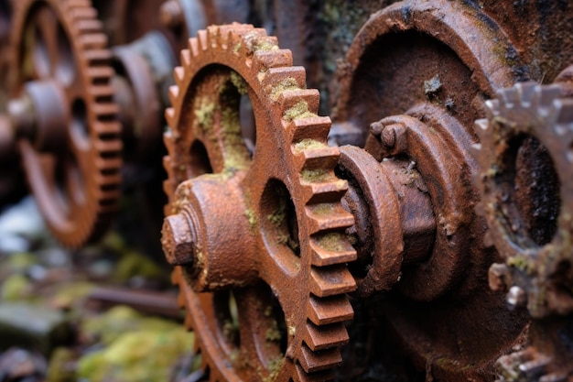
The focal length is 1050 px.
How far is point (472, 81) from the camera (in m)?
0.851
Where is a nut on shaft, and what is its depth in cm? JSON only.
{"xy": [178, 240], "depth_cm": 90.0}
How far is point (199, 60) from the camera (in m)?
0.935
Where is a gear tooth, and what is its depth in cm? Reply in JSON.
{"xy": [328, 217], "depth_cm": 79.5}
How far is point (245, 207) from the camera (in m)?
0.911
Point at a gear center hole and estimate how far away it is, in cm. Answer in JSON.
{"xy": [529, 191], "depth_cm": 80.6}
